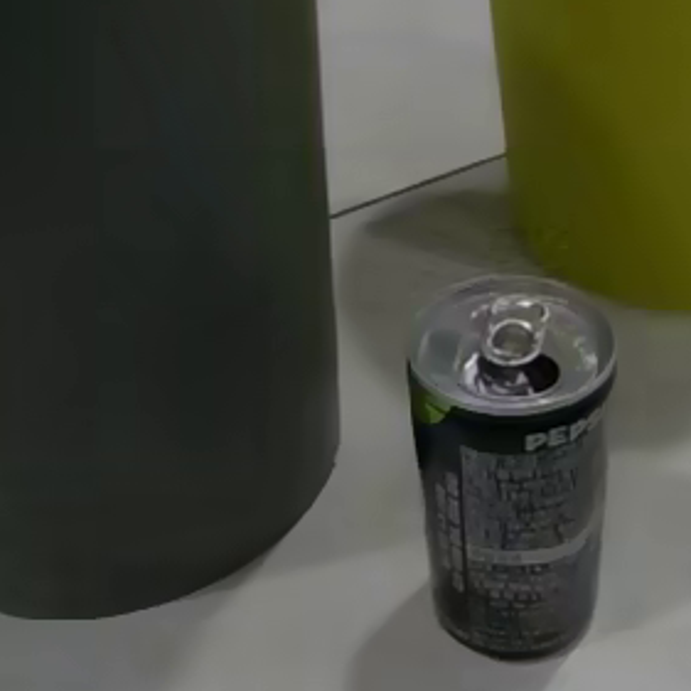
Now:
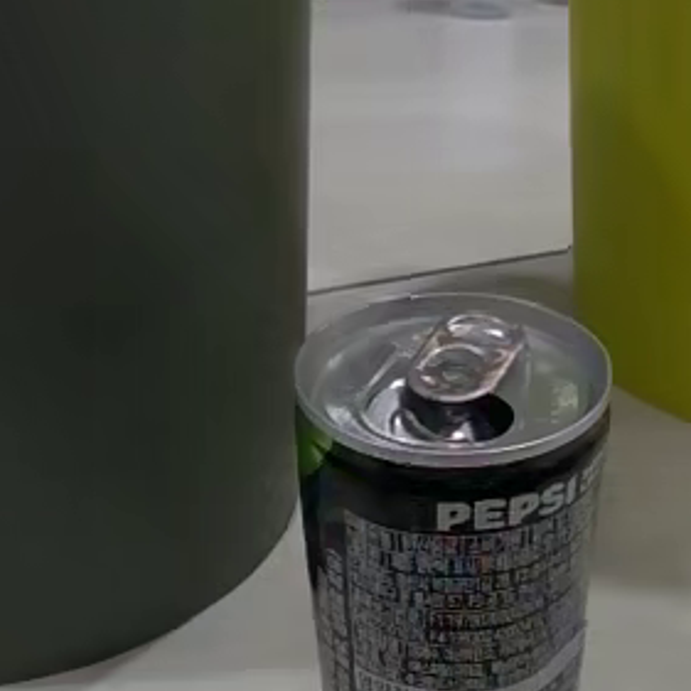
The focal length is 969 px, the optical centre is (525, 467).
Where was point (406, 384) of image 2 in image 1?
[481, 355]
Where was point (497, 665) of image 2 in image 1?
[562, 527]
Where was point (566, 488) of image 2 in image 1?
[600, 410]
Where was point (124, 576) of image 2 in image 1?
[250, 505]
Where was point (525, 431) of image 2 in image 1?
[569, 380]
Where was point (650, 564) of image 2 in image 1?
[621, 430]
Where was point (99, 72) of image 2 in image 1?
[224, 161]
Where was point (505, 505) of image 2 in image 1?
[567, 429]
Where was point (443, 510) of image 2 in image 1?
[529, 439]
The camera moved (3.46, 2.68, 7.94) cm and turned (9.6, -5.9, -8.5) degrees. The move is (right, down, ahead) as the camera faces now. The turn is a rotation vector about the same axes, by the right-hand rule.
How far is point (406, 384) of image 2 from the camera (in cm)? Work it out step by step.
Same point in image 1: (481, 355)
Lens distortion: small
With the camera's turn undone = (481, 355) rotated by (-9.6, 5.9, 8.5) degrees = (586, 520)
Parallax in x = 586 − 406 = 180 px
Pixels from centre = 586 − 525 = 61 px
Depth = (focal length × move right − pixels from centre × move ahead) ÷ parallax = (969 × 3.46 − 61 × 7.94) ÷ 180 = (3352.74 − 484.34) ÷ 180 = 2868.4 ÷ 180 = 15.9 cm
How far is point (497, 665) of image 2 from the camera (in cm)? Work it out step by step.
Same point in image 1: (562, 527)
Lens distortion: small
With the camera's turn undone = (562, 527) rotated by (-9.6, 5.9, 8.5) degrees = (643, 707)
Parallax in x = 643 − 497 = 146 px
Pixels from centre = 643 − 525 = 118 px
Depth = (focal length × move right − pixels from centre × move ahead) ÷ parallax = (969 × 3.46 − 118 × 7.94) ÷ 146 = (3352.74 − 936.92) ÷ 146 = 2415.82 ÷ 146 = 16.5 cm
